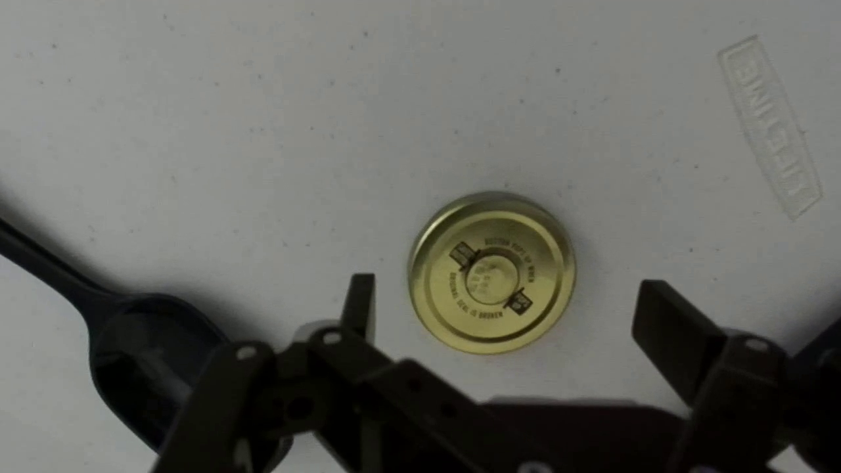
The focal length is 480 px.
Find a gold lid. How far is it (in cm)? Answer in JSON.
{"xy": [491, 263], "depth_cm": 18.3}
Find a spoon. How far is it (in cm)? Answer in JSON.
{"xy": [156, 337], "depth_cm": 17.6}
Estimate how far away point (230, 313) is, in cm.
19.2
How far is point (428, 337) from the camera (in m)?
0.20
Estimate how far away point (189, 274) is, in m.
0.19
